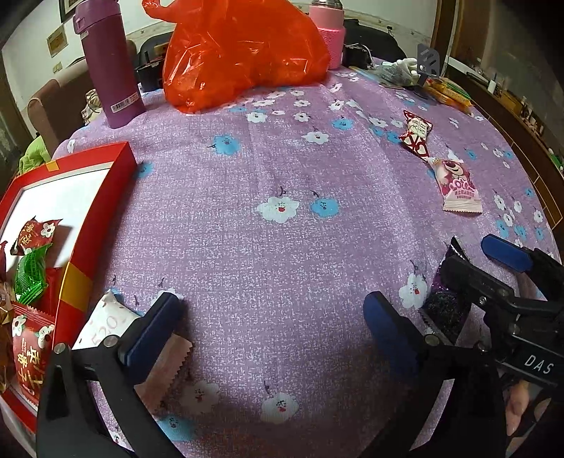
* **point (136,278) compared to point (264,86), nearer:** point (136,278)
* **point (205,171) camera depth (cm):** 16.6
* **point (226,117) range from camera (cm):** 20.9
